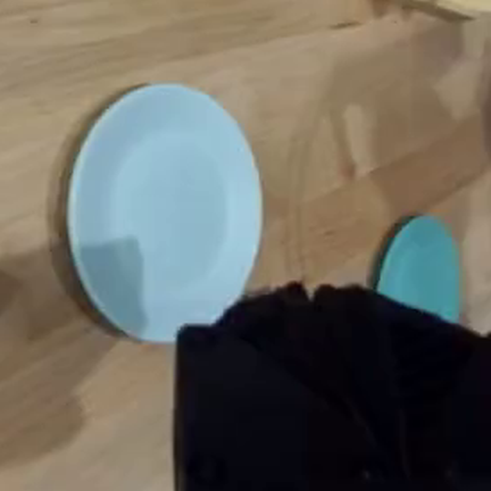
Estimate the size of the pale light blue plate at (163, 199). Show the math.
Physical size ~ 11.4 cm
Opposite edges: (164, 84), (164, 341)
Size in the image = 341 - 84 = 257 px
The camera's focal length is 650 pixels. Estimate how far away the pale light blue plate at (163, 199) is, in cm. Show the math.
Distance from the camera = focal length * physical size / size in the image = 650 * 11.4 / 257 = 28.8 cm
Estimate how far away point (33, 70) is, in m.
0.25
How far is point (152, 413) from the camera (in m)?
0.30
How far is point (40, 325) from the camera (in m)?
0.26
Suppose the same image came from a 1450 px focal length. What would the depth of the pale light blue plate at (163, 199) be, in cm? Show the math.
Distance from the camera = focal length * physical size / size in the image = 1450 * 11.4 / 257 = 64.3 cm
